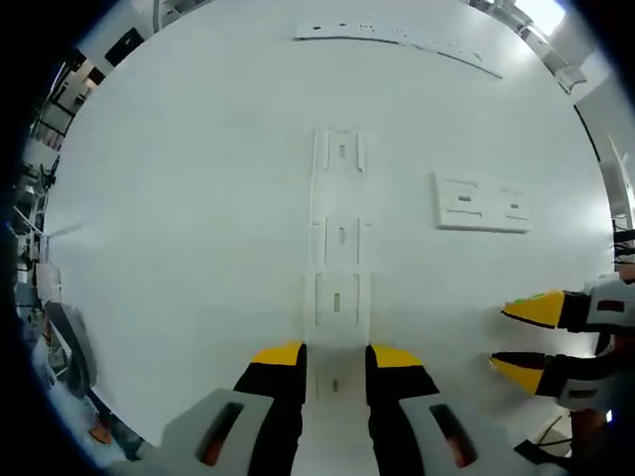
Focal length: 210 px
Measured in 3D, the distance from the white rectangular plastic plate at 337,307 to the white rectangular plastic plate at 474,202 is 4.9in.
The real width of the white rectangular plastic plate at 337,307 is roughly 1.6in.
